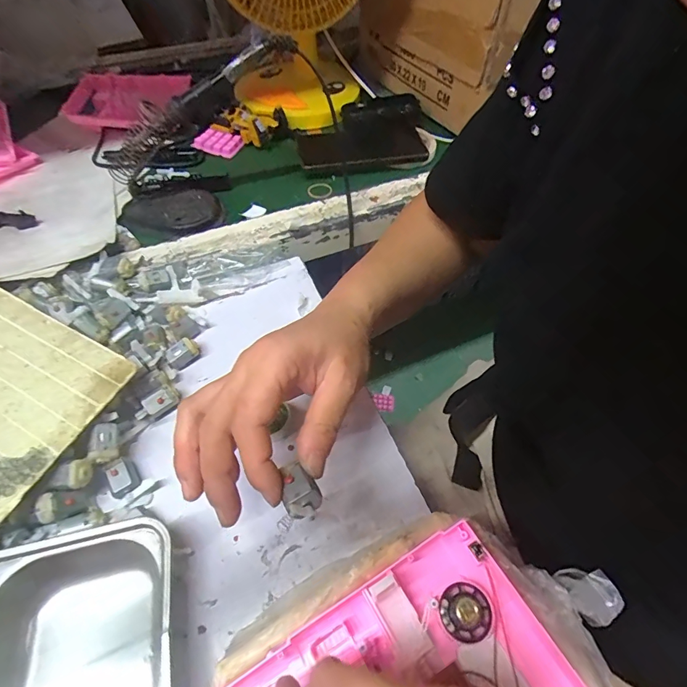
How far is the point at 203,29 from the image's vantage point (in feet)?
6.770

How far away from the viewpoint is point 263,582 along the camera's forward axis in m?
0.278

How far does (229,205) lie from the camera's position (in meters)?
0.496

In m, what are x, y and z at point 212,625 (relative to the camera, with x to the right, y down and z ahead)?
(-0.083, 0.177, 0.264)

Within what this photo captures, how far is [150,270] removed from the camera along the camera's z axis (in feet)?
1.373

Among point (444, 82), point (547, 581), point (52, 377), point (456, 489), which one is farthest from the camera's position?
point (444, 82)

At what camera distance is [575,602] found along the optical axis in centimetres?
25.6

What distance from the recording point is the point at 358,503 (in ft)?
1.007

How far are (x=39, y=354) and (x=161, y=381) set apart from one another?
0.299 feet

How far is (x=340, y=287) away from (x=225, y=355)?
0.464 feet

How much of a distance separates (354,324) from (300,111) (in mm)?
472

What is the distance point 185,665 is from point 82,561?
3.70 inches

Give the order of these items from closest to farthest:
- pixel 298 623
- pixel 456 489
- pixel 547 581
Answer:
pixel 298 623 → pixel 547 581 → pixel 456 489

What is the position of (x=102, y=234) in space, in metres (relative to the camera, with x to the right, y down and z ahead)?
(-0.273, -0.124, 0.475)

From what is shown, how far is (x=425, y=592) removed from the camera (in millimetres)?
244

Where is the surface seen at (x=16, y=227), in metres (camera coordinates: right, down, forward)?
(-0.367, -0.130, 0.470)

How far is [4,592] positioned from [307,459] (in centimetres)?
21.2

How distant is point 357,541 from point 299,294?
24.2cm

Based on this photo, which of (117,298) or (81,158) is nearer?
(117,298)

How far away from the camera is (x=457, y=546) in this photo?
253 millimetres

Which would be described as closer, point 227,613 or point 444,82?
point 227,613

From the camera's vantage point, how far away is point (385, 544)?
9.91 inches

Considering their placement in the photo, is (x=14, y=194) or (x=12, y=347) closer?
(x=12, y=347)
